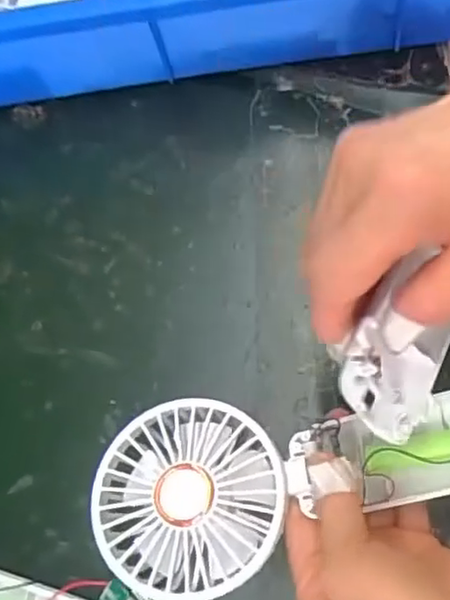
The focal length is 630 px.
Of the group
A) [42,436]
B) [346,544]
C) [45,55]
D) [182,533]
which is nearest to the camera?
[346,544]

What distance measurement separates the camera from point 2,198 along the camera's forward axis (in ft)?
1.372

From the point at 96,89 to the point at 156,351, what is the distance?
18.8cm

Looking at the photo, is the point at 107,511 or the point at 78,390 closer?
the point at 107,511

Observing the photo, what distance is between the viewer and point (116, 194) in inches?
16.03

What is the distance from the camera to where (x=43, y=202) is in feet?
1.351

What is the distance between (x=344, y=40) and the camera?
1.317 feet

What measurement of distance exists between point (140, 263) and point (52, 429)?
0.348 ft

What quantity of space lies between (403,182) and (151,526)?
7.25 inches

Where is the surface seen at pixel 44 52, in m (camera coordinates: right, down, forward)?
(-0.104, -0.145, 0.388)

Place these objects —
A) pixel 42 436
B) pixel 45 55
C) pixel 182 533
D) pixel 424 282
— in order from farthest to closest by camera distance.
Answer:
pixel 45 55 > pixel 42 436 > pixel 182 533 > pixel 424 282

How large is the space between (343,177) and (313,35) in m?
0.222

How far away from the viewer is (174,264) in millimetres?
382

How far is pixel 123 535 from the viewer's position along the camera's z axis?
0.282 meters

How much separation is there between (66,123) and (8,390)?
0.180 metres

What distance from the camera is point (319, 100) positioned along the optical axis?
16.11 inches

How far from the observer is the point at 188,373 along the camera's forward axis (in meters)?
0.353

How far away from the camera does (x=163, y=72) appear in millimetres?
418

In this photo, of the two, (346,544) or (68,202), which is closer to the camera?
(346,544)

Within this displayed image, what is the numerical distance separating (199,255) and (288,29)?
15.0 centimetres

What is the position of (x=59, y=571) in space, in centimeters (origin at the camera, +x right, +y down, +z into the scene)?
(-8.2, 13.6, 32.5)

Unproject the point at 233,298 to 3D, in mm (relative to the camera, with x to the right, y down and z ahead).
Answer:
(6, -1, 369)

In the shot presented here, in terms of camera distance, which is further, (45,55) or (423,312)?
(45,55)
